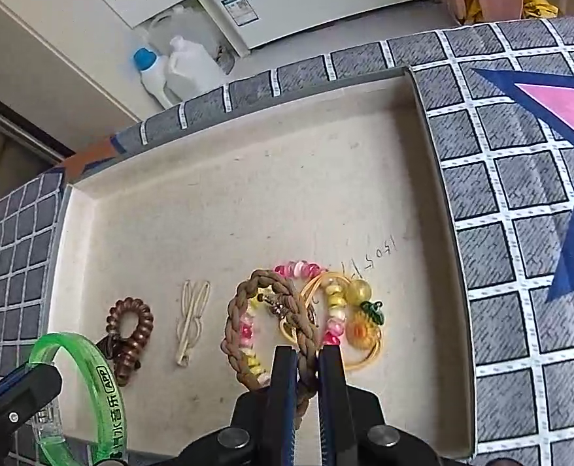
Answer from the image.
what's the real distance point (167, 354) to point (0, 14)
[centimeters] 84.9 cm
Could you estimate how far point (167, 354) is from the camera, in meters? 0.247 m
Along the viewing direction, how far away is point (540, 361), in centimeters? 16.1 cm
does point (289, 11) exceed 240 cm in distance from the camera no
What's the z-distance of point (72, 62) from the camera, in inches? 31.4 in
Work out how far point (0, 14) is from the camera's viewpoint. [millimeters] 600 mm
